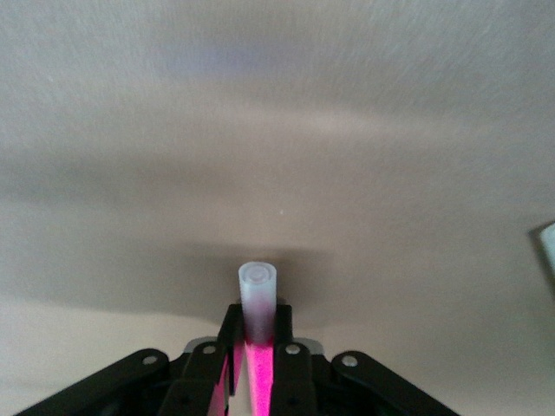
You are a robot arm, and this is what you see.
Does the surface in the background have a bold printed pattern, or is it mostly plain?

It is mostly plain, with only soft shading and shadows across it.

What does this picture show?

A black robotic gripper holds a slim, bright pink object with a whitish end above a plain grey-beige surface, with part of a pale object at the right edge.

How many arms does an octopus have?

An octopus has eight arms.

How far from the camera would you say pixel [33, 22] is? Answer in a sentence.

The distance from the camera to pixel [33, 22] comes out to 9.9 cm.

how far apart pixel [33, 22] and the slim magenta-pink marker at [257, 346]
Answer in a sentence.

A straight line from pixel [33, 22] to the slim magenta-pink marker at [257, 346] would be 14.5 cm long.

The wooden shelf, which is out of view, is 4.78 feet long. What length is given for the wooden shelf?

The wooden shelf is given as 4.78 feet long.

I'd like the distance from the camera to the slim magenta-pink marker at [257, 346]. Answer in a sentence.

From where the picture was taken, the slim magenta-pink marker at [257, 346] is about 15.4 cm away.

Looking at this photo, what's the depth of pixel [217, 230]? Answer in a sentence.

By my estimate, pixel [217, 230] is 13.8 cm from the camera.

